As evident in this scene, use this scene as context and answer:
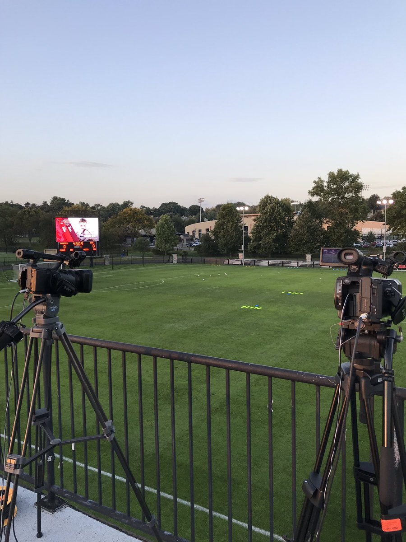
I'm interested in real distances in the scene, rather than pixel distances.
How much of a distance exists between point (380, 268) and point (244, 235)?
213ft

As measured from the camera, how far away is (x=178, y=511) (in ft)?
16.3

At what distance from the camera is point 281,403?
27.9 ft

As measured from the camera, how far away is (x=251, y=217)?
73.9 meters

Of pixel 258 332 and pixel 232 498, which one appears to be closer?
pixel 232 498

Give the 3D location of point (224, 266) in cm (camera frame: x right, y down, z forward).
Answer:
(251, -50, 4903)

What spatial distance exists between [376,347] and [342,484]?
1270mm

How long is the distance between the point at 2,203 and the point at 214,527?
7970 centimetres

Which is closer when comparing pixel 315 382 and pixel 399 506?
pixel 399 506

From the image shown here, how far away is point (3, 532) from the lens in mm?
2631

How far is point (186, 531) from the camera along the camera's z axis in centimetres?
469

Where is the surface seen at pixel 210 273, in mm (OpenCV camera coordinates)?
(704, 235, 39594)

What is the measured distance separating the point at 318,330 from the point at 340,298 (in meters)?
14.1

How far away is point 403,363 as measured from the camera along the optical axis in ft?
37.7

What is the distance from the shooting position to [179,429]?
7363 mm

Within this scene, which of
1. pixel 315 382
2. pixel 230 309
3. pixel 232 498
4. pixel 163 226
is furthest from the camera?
pixel 163 226

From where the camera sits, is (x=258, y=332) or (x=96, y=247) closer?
(x=258, y=332)

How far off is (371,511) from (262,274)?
3673 centimetres

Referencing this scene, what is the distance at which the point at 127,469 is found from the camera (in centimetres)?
260

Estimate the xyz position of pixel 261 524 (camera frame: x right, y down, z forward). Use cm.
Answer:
(67, 291, 480)

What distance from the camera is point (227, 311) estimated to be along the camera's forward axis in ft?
63.0

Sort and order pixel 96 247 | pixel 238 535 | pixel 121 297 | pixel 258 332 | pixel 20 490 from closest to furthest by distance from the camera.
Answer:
pixel 20 490
pixel 238 535
pixel 258 332
pixel 121 297
pixel 96 247

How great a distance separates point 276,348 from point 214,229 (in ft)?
172
